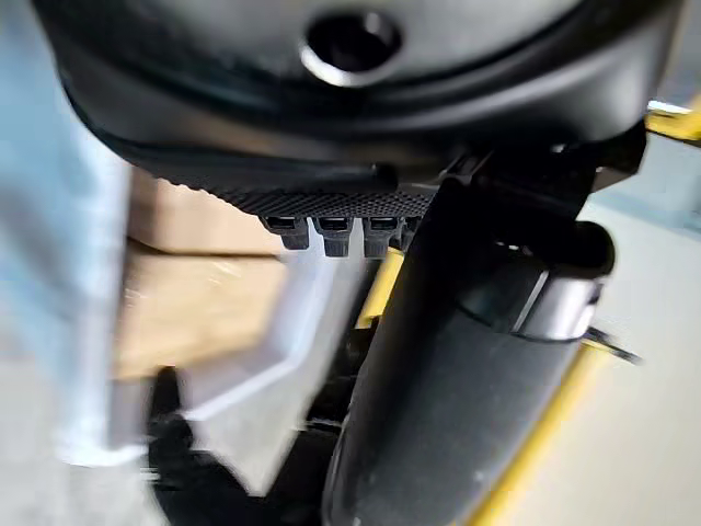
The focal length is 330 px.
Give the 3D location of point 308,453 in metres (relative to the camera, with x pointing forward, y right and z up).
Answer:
(0.182, -0.031, -0.096)

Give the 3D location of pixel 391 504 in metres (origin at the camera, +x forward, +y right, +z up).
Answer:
(0.076, 0.006, -0.052)

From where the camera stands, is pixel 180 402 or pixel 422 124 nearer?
pixel 422 124

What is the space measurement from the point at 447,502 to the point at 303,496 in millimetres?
126

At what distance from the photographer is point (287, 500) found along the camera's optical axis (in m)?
0.17

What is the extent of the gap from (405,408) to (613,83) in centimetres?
6.0

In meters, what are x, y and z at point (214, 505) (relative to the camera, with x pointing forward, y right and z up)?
(0.158, -0.071, -0.108)

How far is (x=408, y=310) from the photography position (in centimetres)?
6.2

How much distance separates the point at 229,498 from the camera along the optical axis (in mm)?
163

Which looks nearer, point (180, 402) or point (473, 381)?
point (473, 381)

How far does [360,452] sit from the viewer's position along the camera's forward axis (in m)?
0.07

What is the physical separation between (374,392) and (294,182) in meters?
0.04

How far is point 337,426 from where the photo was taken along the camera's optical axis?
0.19 metres

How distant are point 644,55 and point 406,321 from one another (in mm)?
49

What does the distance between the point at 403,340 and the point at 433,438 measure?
0.02m

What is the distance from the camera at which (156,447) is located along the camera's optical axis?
15.9 centimetres

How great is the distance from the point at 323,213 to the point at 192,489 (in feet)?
0.48

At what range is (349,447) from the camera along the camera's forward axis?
8.0 cm

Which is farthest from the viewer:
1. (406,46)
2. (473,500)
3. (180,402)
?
(180,402)

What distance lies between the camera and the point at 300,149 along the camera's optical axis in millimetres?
53

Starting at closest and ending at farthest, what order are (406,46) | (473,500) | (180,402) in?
(406,46), (473,500), (180,402)

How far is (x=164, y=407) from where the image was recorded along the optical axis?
167 millimetres

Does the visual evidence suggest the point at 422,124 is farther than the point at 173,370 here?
No
